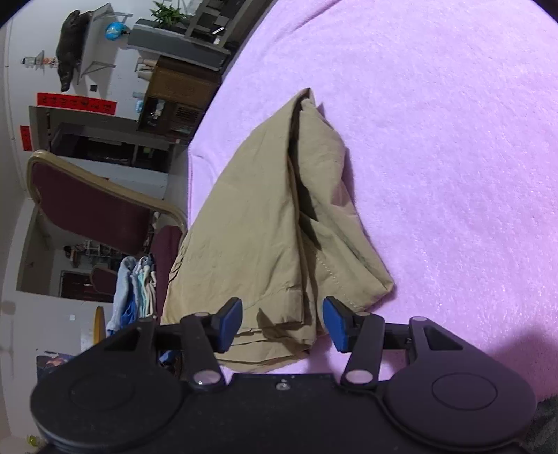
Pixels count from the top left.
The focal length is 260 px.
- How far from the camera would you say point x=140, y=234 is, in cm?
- ~65.9 cm
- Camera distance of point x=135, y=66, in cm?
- ~176.5 cm
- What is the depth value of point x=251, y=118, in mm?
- ~322 mm
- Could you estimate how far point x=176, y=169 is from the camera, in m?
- ~2.958 m
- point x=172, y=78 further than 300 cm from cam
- nope
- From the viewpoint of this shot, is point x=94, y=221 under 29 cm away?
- nope
